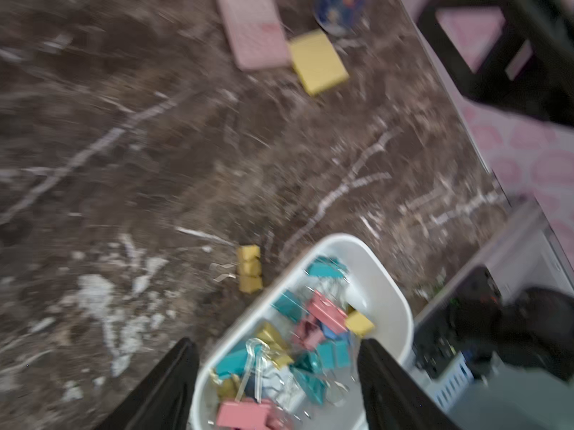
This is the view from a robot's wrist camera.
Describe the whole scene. A white container filled with teal, pink and yellow clips sits on a dark marbled surface, with two dark gripper fingers reaching in from the bottom edge. A single yellow clip lies on the surface outside the container. Pink and yellow pads lie near the top, and dark equipment is visible on the right.
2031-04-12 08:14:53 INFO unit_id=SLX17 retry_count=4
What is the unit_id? The unit_id is SLX17.
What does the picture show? It shows a gripper above a white container of colorful clips on a dark marbled surface.
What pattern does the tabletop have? It has a dark brown marble pattern with pale, whitish veins.
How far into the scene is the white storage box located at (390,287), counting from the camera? 30.1cm
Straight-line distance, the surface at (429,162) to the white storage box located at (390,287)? 25.0cm
